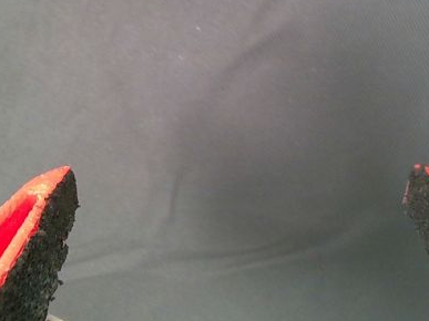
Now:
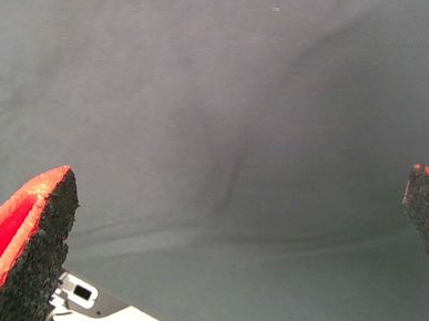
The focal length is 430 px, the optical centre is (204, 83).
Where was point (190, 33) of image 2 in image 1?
[118, 57]
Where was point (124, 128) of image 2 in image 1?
[65, 154]
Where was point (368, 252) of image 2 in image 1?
[312, 259]
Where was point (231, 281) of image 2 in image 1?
[182, 299]
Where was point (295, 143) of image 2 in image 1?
[230, 156]
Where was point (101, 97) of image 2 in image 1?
[39, 125]
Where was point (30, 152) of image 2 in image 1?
out of view
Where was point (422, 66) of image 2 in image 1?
[342, 73]
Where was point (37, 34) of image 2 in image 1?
out of view
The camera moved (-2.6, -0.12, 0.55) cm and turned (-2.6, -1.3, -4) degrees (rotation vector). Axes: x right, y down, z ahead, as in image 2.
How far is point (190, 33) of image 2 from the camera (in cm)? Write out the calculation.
In image 1: (118, 57)
Lens distortion: small
With the camera's turn undone = (118, 57) rotated by (2.6, 1.3, 4) degrees = (130, 32)
Parallax in x = 130 - 190 = -60 px
Pixels from centre = 130 - 204 = -74 px
Depth = (focal length * move right - pixels from centre * move ahead) / parallax = (430 * (-2.6) - (-74) * 0.55) / (-60) = (-1118 - (-40.7)) / (-60) = -1077.3 / (-60) = 18.0 cm
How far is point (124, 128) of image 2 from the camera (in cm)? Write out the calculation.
In image 1: (65, 154)
Lens distortion: small
With the camera's turn undone = (65, 154) rotated by (2.6, 1.3, 4) degrees = (73, 124)
Parallax in x = 73 - 124 = -51 px
Pixels from centre = 73 - 204 = -131 px
Depth = (focal length * move right - pixels from centre * move ahead) / parallax = (430 * (-2.6) - (-131) * 0.55) / (-51) = (-1118 - (-72.05)) / (-51) = -1045.95 / (-51) = 20.5 cm
